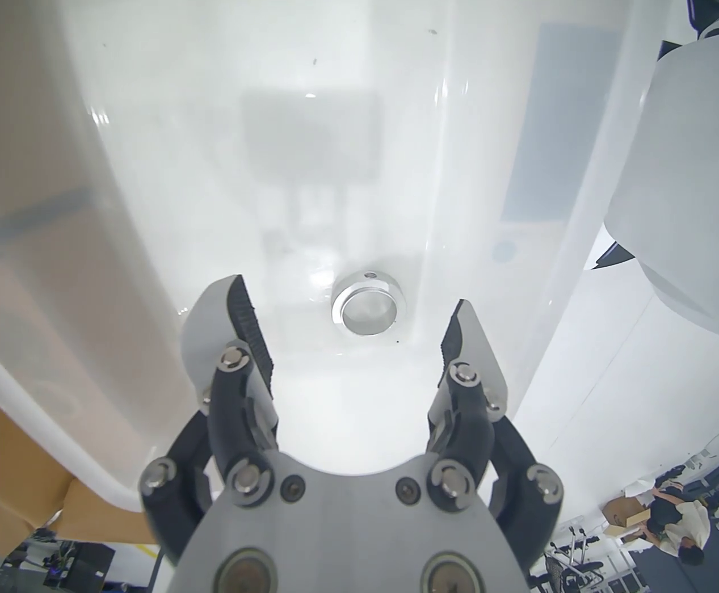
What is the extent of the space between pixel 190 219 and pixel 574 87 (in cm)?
21.5

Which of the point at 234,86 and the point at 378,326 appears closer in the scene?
the point at 234,86

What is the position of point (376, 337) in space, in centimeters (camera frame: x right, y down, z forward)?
(1.3, 3.1, 20.8)

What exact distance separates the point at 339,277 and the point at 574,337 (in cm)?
150.5

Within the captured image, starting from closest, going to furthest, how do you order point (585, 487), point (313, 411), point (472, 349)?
point (472, 349), point (313, 411), point (585, 487)

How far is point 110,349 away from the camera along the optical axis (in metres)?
0.128

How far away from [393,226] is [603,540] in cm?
541.5

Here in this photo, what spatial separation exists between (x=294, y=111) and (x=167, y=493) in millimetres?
153

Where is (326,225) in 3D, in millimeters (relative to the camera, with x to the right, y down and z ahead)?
(-19, -41, 159)

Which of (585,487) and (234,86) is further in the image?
(585,487)

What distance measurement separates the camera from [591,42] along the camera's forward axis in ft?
0.400

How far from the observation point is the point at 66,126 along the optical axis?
107 mm

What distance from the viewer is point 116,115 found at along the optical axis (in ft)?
0.382

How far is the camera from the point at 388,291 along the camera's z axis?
0.177 m

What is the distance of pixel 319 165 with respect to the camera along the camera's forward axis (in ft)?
0.465

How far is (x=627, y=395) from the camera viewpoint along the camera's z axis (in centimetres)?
165.8

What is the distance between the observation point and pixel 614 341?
52.22 inches
